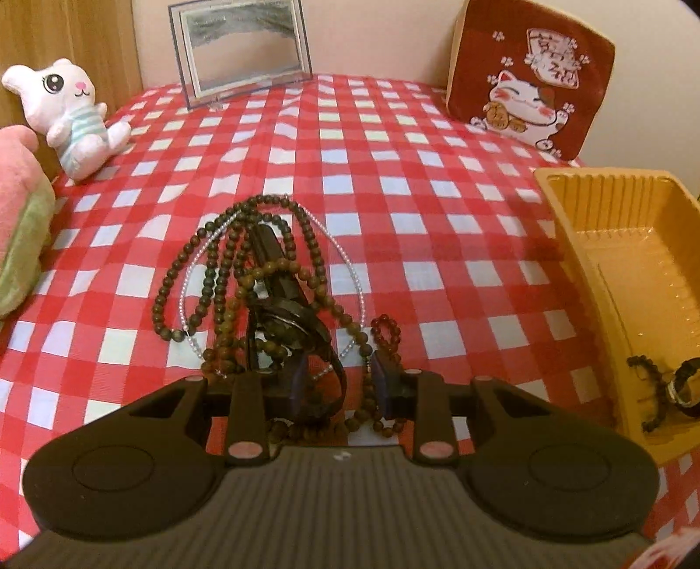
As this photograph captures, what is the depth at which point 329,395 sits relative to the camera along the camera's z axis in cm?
17.8

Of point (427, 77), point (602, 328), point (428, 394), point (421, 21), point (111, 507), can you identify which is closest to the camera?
point (111, 507)

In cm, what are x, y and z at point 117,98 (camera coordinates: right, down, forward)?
(-40.5, -32.3, 41.8)

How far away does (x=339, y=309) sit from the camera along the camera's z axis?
208 millimetres

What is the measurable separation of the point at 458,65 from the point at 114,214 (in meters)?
0.476

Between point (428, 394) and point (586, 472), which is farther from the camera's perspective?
point (428, 394)

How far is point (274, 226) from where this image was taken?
0.263 meters

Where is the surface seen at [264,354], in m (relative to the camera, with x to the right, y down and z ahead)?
(-0.046, 0.046, 0.188)

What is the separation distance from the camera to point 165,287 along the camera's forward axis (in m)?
0.212

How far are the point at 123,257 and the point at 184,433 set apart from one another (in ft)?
0.734

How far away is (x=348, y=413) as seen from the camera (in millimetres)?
171

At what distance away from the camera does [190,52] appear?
34.8 cm

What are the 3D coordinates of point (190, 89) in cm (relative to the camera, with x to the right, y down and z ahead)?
(-21.8, -27.1, 38.0)

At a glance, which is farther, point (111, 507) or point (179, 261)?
point (179, 261)

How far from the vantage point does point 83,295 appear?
19.8 cm

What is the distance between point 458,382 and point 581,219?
23.6 cm

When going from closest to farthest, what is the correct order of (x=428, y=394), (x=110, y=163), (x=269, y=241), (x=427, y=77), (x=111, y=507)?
1. (x=111, y=507)
2. (x=428, y=394)
3. (x=269, y=241)
4. (x=110, y=163)
5. (x=427, y=77)

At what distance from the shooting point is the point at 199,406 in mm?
78

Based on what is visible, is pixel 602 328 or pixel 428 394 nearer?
pixel 428 394

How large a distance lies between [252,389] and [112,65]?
0.623 meters

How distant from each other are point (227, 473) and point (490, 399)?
2.63 inches

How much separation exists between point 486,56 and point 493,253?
12.50 inches

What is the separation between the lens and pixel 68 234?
9.39 inches
